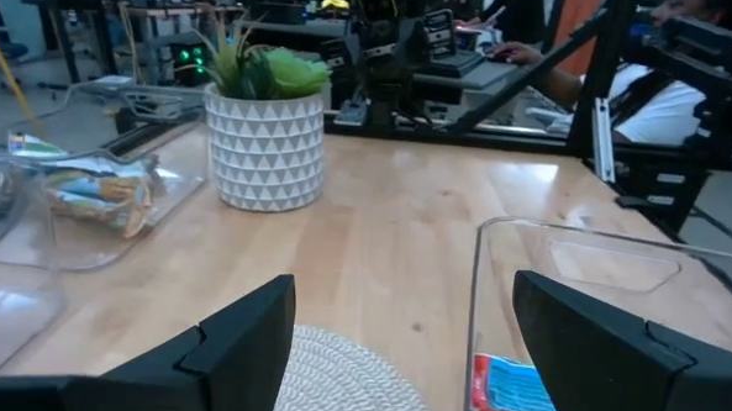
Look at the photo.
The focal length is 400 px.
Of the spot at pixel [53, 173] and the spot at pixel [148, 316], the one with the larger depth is the spot at pixel [53, 173].
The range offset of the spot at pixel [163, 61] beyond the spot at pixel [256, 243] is 447.0 cm.
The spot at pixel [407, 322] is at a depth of 31.5 cm.
